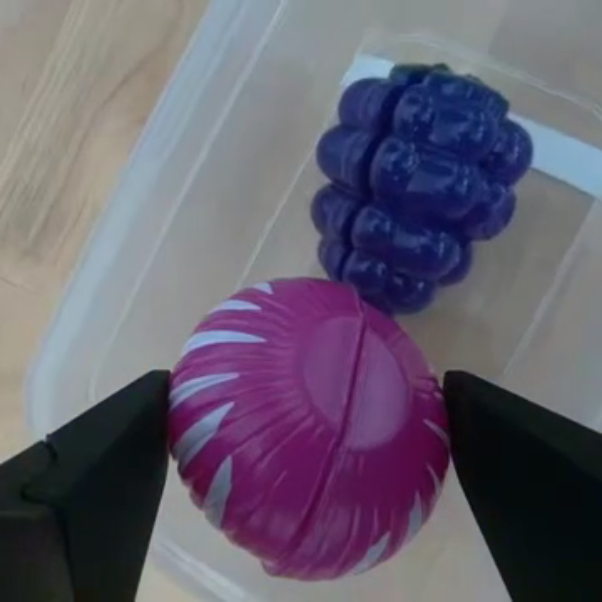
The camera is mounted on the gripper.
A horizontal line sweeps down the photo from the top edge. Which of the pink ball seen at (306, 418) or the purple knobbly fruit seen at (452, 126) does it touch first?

The purple knobbly fruit.

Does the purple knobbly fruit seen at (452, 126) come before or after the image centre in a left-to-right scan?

After.

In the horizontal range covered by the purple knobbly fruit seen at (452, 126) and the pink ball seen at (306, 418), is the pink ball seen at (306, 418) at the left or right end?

Left.

